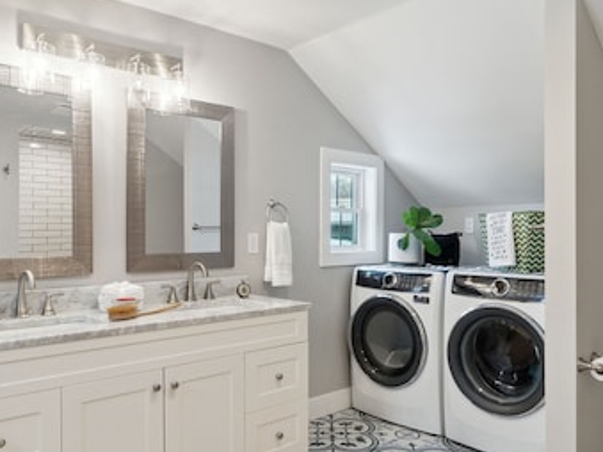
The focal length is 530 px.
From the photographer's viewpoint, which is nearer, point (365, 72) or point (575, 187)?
point (575, 187)

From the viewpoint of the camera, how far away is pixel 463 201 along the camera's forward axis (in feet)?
12.0

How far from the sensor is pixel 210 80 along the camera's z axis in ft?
9.43

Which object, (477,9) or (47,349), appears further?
(477,9)

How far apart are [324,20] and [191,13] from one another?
683 mm

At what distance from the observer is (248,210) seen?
3010mm

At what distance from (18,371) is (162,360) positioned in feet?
1.68

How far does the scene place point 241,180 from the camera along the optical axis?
2.98 metres

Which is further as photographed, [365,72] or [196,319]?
[365,72]

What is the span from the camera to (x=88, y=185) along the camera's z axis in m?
2.42

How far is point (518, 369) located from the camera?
8.79 feet

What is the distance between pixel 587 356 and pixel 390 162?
1.93 m

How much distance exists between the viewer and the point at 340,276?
3.49 metres

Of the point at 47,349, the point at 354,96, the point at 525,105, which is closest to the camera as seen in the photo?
the point at 47,349

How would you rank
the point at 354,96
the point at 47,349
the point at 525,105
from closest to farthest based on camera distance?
the point at 47,349 < the point at 525,105 < the point at 354,96

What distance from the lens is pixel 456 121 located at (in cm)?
308

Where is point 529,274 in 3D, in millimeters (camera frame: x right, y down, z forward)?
(1144, 247, 2669)

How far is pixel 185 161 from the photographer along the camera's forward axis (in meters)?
2.76

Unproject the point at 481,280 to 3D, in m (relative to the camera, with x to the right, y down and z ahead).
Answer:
(0.94, 0.29, 2.79)

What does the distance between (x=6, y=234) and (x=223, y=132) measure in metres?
1.18

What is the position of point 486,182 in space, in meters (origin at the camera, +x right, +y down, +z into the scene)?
(1.17, -0.27, 3.37)

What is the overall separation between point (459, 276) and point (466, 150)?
81 cm

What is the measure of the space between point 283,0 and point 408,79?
84 cm
